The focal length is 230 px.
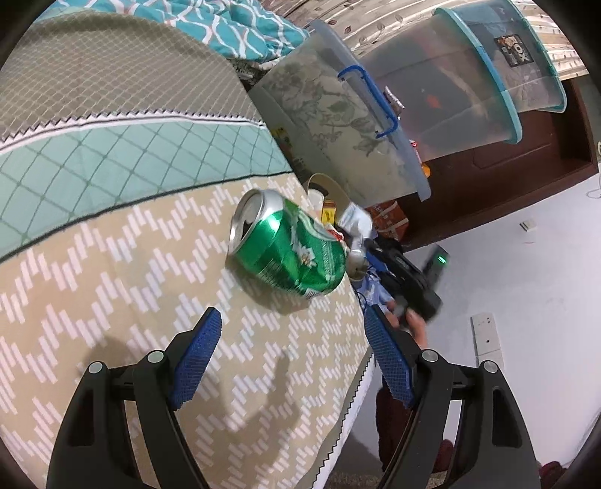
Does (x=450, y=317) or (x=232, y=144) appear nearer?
(x=232, y=144)

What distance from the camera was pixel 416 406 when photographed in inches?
2.05

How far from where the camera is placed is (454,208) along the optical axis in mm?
1091

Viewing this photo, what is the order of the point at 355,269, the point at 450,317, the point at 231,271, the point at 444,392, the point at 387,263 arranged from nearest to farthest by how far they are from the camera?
the point at 444,392 < the point at 231,271 < the point at 387,263 < the point at 355,269 < the point at 450,317

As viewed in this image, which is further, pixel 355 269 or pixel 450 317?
pixel 450 317

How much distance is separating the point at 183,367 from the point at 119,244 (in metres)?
0.09

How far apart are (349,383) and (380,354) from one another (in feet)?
0.66

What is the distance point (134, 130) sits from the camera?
0.14 meters

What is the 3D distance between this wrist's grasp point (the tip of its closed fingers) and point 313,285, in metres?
0.05

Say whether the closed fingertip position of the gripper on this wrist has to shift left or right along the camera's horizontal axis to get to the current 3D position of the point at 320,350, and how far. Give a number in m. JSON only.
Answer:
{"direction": "right", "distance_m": 0.027}

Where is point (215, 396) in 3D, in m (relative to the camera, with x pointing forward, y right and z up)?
(0.125, -0.053, -0.095)

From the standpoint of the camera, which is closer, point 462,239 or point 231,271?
point 231,271

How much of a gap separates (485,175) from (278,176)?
1.36 metres

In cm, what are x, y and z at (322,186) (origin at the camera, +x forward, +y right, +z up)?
(45.5, 5.5, 13.5)

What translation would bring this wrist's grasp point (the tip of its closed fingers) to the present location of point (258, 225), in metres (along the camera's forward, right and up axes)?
(0.021, -0.024, 0.052)

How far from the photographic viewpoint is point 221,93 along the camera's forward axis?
0.24m

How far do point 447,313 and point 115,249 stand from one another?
942 millimetres

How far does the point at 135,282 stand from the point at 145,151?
104mm

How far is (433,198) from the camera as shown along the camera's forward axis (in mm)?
1137

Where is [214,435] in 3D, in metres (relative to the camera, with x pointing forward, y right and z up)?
(0.110, -0.053, -0.120)

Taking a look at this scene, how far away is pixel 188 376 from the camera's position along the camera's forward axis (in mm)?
70

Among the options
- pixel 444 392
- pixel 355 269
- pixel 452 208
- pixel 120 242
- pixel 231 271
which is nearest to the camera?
pixel 444 392

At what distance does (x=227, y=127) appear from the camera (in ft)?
0.75

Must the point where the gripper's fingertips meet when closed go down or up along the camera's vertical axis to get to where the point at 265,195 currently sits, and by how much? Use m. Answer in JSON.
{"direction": "up", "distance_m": 0.076}

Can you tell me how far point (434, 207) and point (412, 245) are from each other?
0.867 feet

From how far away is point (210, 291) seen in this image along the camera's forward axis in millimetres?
154

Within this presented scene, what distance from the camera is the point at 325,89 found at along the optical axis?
37.4 centimetres
